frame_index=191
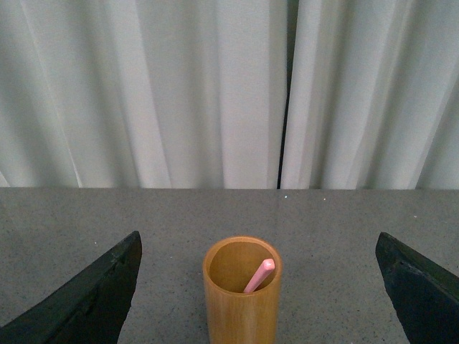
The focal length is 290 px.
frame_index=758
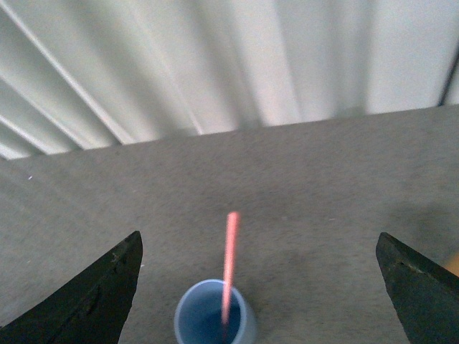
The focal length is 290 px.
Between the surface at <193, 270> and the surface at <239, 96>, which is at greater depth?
The more distant is the surface at <239, 96>.
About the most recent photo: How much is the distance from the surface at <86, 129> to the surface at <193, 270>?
Roughly 415 mm in a straight line.
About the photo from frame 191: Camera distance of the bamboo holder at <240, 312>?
263 mm or so.
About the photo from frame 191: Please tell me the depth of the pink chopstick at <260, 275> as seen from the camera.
Approximately 208 mm.
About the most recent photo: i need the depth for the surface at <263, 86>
506 mm.
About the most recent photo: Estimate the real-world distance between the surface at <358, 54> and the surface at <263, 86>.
Estimated: 161 mm.
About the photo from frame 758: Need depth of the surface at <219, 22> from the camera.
About 439 mm.
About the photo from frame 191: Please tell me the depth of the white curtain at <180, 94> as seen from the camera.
Roughly 555 mm from the viewpoint.
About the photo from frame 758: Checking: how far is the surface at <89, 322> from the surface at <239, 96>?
It's about 524 mm.
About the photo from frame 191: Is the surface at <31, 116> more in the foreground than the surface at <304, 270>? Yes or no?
no
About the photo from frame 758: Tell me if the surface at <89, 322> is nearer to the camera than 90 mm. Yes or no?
yes
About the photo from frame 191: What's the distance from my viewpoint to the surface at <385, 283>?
Estimated at 94 mm.
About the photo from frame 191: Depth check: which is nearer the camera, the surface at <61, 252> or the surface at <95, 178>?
Closer: the surface at <61, 252>
